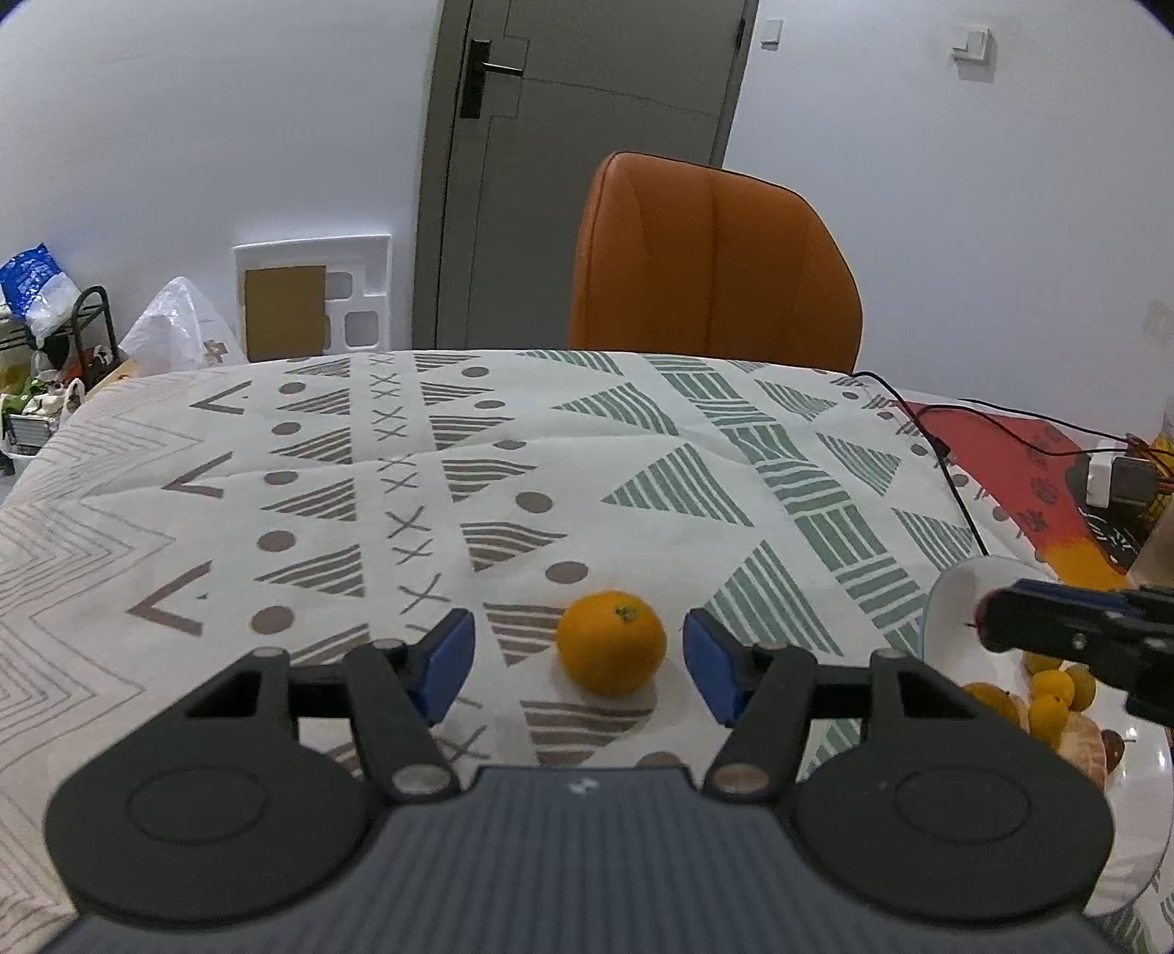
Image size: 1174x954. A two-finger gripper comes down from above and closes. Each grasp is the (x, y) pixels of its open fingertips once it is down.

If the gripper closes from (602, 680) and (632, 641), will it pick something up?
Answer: No

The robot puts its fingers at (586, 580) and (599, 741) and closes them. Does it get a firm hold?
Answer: Yes

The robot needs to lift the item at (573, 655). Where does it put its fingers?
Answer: [[589, 586], [603, 733]]

